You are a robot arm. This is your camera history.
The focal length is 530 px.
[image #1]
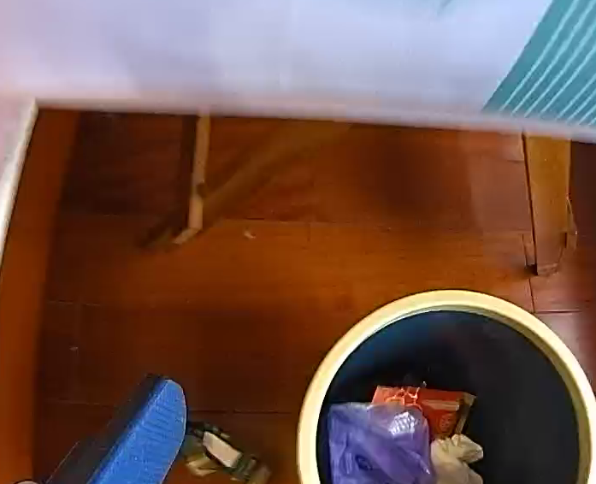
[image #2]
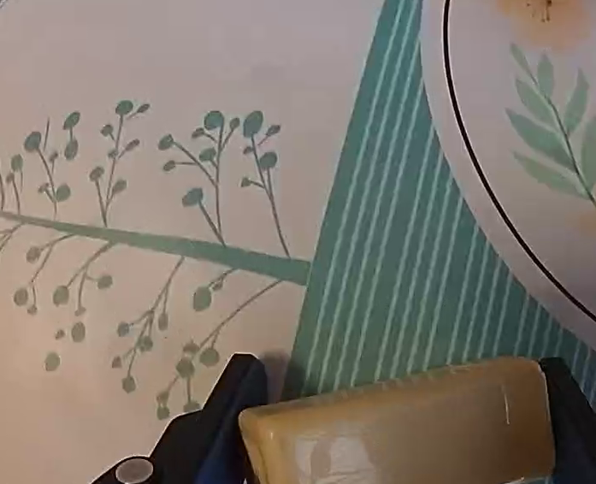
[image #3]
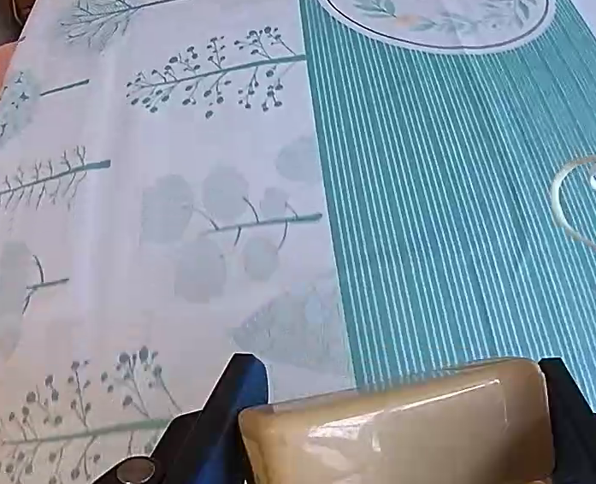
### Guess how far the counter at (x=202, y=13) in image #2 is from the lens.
Roughly 6.1 inches.

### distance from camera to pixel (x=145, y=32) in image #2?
Roughly 6.2 inches.

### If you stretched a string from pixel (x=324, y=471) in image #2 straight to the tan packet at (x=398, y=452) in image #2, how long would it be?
Roughly 0.6 inches.

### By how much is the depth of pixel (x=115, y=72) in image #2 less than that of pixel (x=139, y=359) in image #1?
17.0 inches.

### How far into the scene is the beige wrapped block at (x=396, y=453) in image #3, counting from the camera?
Roughly 3.5 inches.

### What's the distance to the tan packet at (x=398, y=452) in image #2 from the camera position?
Roughly 3.6 inches.

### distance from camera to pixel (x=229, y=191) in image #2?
Roughly 5.7 inches.

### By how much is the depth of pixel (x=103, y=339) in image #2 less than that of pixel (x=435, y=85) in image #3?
7.9 inches.

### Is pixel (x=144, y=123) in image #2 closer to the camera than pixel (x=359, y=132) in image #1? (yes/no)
Yes.

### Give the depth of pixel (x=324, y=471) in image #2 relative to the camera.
Roughly 3.5 inches.

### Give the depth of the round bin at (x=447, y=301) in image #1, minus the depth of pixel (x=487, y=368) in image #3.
12.1 inches.

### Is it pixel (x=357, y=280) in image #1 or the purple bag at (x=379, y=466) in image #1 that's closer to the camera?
The purple bag at (x=379, y=466) in image #1.

